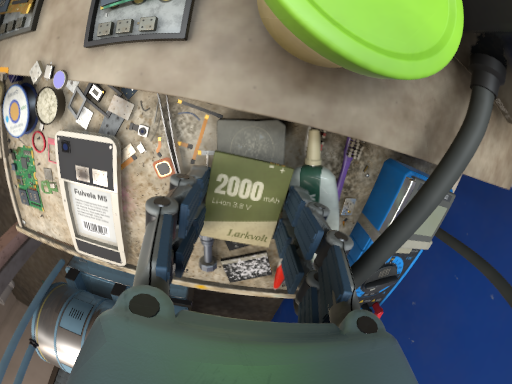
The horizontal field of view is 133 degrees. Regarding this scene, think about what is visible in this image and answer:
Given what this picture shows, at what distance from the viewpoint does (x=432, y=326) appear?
33.2cm

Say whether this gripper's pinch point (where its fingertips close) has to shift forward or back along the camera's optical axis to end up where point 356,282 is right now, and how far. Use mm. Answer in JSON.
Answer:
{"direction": "back", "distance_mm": 37}

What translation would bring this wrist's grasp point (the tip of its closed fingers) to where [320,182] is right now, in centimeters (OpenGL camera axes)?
(5.3, 2.4, -0.3)

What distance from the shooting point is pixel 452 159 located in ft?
0.239

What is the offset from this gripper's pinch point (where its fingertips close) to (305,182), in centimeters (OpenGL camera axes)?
(4.3, 2.4, -0.8)

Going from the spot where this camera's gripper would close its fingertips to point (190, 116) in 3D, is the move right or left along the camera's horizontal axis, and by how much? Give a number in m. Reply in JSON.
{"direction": "left", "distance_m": 0.041}

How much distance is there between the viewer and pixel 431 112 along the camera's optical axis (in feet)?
0.289

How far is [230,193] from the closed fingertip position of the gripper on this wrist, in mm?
21

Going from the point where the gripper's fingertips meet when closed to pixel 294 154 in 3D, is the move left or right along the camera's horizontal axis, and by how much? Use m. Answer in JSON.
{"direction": "right", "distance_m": 0.038}

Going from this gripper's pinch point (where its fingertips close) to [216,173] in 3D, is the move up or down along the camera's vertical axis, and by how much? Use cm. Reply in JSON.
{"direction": "up", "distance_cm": 3.0}

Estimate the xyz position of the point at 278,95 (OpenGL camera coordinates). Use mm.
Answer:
(9, 39, -83)

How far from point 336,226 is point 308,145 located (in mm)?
71

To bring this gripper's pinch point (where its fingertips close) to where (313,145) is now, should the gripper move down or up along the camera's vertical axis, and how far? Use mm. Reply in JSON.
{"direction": "up", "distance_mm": 49}

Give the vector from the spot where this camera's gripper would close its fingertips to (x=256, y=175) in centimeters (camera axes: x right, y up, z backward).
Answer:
(0.8, 2.9, -0.4)

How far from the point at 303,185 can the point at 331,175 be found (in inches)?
0.85

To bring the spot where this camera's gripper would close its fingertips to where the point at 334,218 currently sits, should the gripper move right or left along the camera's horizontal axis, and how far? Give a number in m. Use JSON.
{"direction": "right", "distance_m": 0.069}

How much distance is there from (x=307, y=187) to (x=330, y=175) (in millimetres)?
19

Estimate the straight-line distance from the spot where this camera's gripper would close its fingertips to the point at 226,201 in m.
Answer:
0.020

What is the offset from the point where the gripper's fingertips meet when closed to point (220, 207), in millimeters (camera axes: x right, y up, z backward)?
(-18, 6, -11)

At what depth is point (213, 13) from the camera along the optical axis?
0.215 ft
